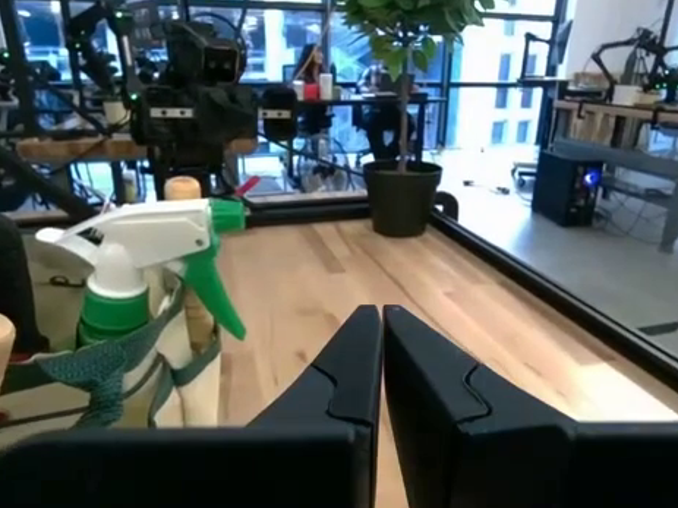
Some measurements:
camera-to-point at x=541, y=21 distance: 4.59 meters.
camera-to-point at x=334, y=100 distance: 4.11 meters.
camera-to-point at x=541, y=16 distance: 4.57 meters.
